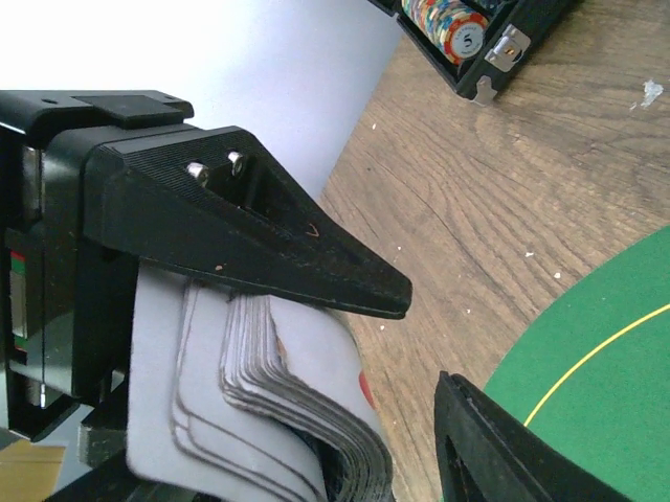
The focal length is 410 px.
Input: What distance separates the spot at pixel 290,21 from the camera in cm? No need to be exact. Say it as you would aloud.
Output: Fifty-three centimetres
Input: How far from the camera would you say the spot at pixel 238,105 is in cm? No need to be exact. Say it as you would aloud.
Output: Fifty-eight centimetres
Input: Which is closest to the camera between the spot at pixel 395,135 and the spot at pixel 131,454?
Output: The spot at pixel 131,454
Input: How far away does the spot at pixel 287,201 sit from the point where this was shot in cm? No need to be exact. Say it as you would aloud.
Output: Twelve centimetres
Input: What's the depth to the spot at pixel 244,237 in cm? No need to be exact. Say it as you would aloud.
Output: Nine centimetres
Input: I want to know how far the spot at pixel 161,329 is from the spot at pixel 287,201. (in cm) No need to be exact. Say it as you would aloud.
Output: Six centimetres
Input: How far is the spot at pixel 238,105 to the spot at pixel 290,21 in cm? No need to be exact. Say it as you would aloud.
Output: Thirteen centimetres
